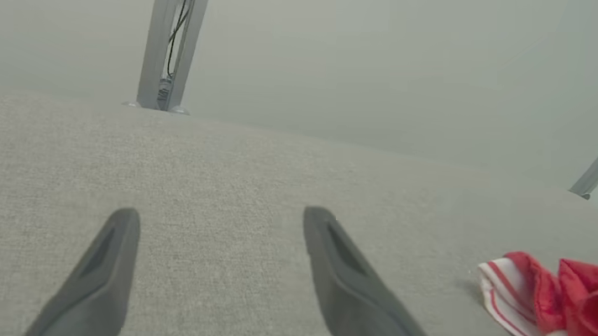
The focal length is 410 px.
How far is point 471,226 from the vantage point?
0.368 meters

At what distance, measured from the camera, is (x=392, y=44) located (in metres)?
0.709

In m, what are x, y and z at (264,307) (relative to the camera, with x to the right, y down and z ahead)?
(-0.017, 0.068, 0.202)

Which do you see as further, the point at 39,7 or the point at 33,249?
the point at 39,7

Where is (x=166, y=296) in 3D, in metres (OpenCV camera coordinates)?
(-0.060, 0.059, 0.184)

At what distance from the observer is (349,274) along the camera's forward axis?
0.087 m

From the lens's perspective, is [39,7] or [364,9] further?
[364,9]

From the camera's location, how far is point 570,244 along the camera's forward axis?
43.6 centimetres

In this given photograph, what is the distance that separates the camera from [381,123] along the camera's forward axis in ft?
2.611

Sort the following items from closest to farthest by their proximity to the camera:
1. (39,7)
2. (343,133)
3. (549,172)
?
(39,7)
(343,133)
(549,172)

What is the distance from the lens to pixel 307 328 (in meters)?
0.201

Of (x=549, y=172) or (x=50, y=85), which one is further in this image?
(x=549, y=172)

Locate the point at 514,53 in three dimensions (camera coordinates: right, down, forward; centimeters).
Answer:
(37.2, -20.1, 79.6)

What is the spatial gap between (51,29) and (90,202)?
411 millimetres

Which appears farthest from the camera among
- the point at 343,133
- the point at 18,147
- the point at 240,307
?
the point at 343,133

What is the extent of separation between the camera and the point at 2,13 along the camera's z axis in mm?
470

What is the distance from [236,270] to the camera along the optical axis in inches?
8.44

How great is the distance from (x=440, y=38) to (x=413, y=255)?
0.541m

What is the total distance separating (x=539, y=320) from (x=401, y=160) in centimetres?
21.4

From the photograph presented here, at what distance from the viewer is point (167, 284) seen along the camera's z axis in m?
0.190

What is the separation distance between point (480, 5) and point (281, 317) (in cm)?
68.3

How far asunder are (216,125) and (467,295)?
0.761 ft

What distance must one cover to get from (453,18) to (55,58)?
0.616m
